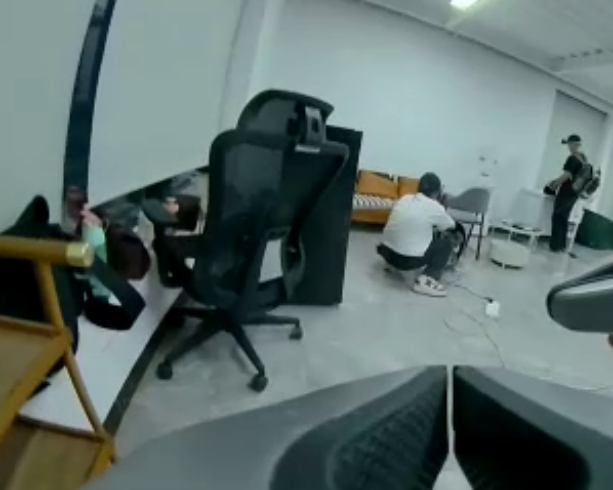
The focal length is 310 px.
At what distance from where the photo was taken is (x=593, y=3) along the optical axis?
154.4 centimetres

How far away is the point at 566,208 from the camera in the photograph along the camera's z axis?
10.546 ft

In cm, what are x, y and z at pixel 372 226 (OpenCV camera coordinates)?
(78.0, -22.1, 376.4)

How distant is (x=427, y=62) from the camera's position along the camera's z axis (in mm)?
3355

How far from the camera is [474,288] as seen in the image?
2299 millimetres

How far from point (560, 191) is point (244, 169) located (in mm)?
4320

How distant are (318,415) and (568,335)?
7.677 ft

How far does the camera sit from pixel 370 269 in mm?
2580

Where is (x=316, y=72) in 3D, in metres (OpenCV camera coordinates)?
(-0.006, -1.999, 3.440)

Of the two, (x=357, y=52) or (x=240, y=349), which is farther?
(x=357, y=52)

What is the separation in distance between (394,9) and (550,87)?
2770mm

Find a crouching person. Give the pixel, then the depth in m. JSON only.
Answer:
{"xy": [413, 234], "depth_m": 2.093}

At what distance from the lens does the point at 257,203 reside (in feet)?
3.745

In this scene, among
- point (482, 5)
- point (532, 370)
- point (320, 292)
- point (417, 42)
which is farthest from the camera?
point (417, 42)

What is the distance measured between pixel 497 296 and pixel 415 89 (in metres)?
2.813

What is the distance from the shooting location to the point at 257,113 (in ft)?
3.089

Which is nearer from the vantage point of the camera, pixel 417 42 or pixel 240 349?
pixel 240 349

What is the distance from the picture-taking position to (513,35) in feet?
9.747
